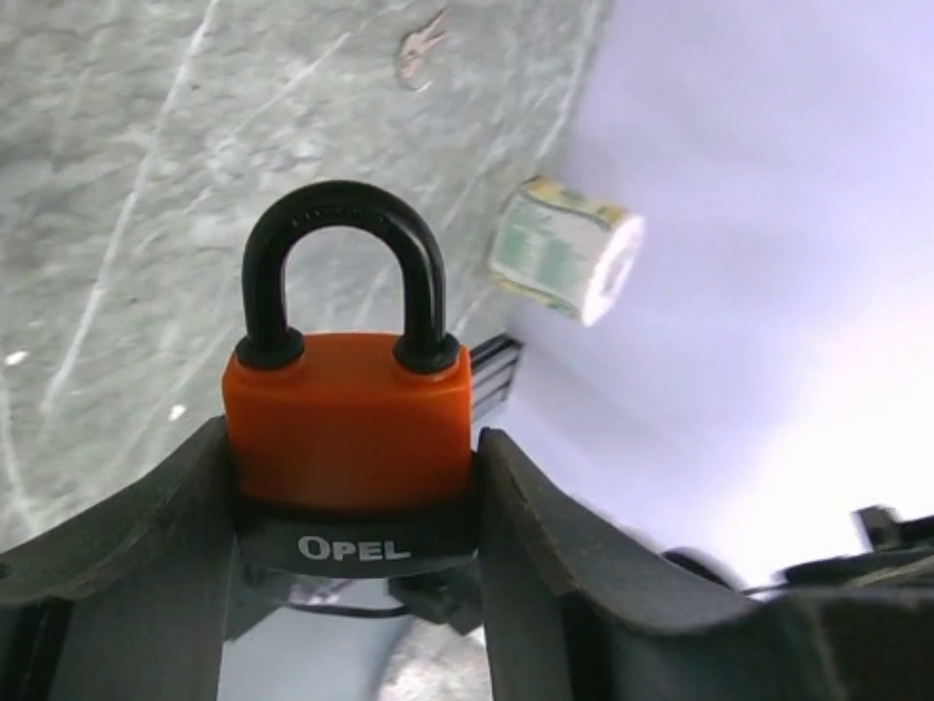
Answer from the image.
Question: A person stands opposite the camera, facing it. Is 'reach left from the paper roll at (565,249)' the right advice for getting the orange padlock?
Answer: no

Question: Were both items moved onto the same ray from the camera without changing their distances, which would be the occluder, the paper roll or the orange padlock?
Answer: the orange padlock

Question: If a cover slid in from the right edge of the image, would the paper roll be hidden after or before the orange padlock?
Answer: before

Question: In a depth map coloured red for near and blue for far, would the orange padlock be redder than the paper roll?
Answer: yes

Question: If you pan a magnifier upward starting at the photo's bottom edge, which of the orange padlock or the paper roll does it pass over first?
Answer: the orange padlock

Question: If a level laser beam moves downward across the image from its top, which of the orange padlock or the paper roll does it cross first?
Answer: the paper roll

